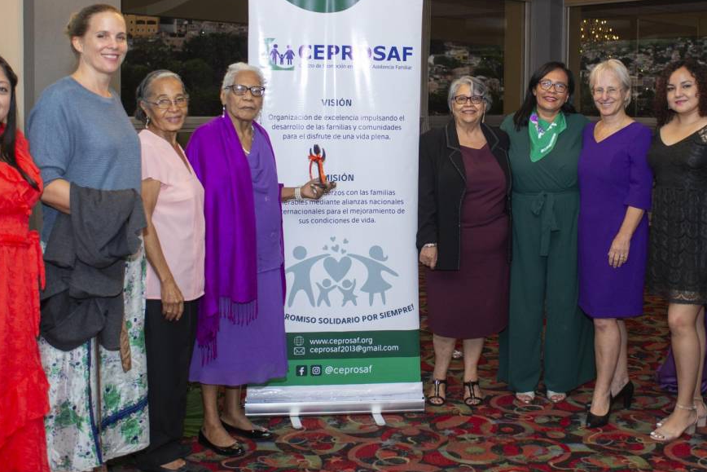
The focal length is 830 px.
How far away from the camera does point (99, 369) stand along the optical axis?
283 cm

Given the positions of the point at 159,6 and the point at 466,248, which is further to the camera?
the point at 159,6

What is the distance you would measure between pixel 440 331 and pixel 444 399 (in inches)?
14.7

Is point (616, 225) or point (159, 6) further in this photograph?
point (159, 6)

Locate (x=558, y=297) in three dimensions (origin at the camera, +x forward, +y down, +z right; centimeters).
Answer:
(407, 30, 99)

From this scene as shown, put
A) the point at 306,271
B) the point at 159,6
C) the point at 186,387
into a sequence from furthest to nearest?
the point at 159,6 > the point at 306,271 > the point at 186,387

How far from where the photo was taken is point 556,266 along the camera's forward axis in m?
4.04

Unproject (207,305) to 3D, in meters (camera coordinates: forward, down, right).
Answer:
(3.31, 0.28, -0.59)

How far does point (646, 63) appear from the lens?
9115 millimetres

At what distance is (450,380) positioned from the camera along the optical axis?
14.9 ft

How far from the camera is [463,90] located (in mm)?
3878

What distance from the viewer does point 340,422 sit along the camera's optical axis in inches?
153

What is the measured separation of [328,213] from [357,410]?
0.94 meters

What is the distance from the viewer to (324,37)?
3816 mm

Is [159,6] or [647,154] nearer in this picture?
[647,154]

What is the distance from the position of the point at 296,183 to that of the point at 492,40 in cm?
585

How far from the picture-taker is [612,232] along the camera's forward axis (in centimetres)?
382

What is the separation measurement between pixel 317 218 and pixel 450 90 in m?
0.89

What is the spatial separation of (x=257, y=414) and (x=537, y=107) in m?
2.00

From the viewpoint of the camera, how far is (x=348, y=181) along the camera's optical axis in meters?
3.89

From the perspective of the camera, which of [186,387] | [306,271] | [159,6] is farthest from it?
[159,6]

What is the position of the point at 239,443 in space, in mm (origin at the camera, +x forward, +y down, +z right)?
(3532, 878, -485)

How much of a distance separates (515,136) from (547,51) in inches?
224
